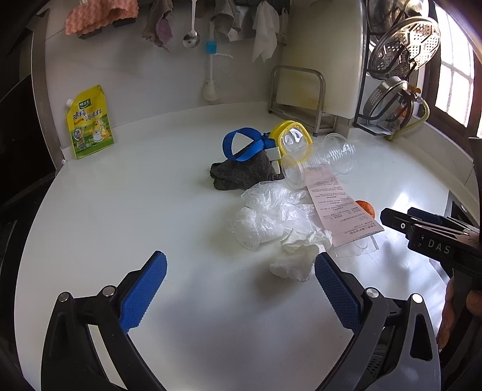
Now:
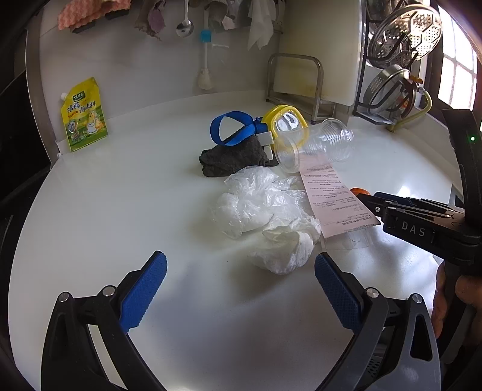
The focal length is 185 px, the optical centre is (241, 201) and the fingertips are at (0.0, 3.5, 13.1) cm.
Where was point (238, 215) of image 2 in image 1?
[256, 228]
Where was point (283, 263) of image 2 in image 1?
[305, 272]
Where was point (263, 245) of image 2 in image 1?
[281, 256]
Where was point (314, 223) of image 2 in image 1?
[328, 236]
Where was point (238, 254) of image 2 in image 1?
[255, 264]
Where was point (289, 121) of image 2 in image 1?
[294, 137]
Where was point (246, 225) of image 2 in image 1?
[263, 237]
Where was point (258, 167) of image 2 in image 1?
[272, 183]
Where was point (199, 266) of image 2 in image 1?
[211, 273]
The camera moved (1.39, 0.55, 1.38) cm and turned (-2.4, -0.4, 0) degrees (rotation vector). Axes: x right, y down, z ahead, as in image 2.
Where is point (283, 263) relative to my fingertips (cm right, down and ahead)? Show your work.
Match in image 1: (305, 272)
Lens distortion: too large to triangulate
Estimated depth ~ 12.0 cm
Right of the camera ~ 2.9 cm
Down from the camera ~ 4.3 cm
From the fingertips = (right, down, depth) - fingertips = (2.9, 4.3, 12.0) - (0.0, 3.5, 13.1) = (2.9, 0.8, -1.1) cm
Would closing now pinch that exact spot? maybe
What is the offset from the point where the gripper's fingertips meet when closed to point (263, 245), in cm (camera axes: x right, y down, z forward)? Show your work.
Match in image 1: (281, 256)
Lens distortion: too large to triangulate
Estimated depth ~ 15.8 cm
Right of the camera = (x - centre x) * depth / focal length = (263 - 241) * 15.8 / 185 = 1.9 cm
Down from the camera = (y - centre y) * depth / focal length = (245 - 201) * 15.8 / 185 = 3.8 cm
From the fingertips = (right, down, depth) - fingertips = (1.9, 3.8, 15.8) - (0.0, 3.5, 13.1) = (1.9, 0.3, 2.7) cm
Would closing now pinch that exact spot? no
